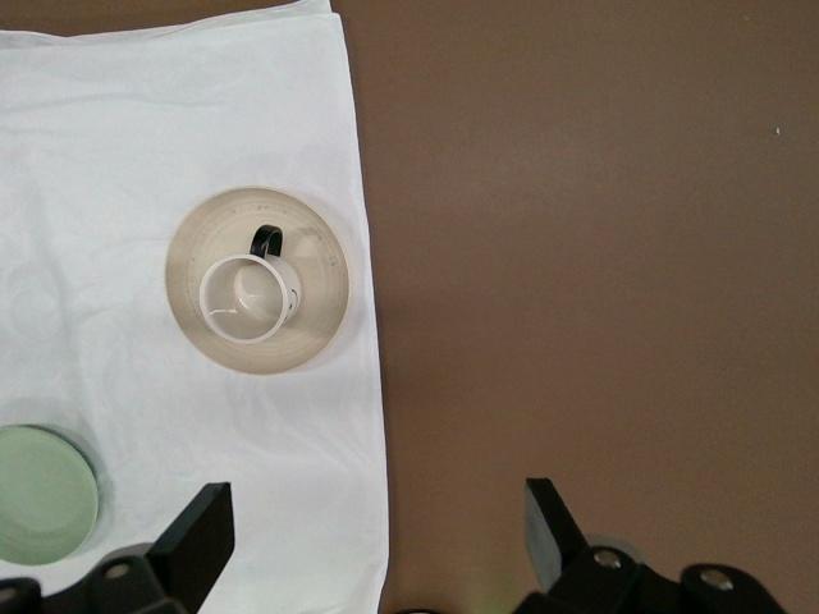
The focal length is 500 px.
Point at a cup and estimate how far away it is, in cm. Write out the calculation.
Position in the image: (248, 291)
Endpoints: (208, 326), (288, 264)
Size in pixels = √((288 − 208)² + (326 − 264)²) = 101 px
True size ≈ 11.2 cm
Distance from the camera = focal length × true size ÷ size in pixels = 500 × 11.2 ÷ 101 = 55.4 cm
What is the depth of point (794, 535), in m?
0.634
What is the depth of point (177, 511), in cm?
66.1
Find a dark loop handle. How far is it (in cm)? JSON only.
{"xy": [269, 237], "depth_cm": 54.4}
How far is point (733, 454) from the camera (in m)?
0.623
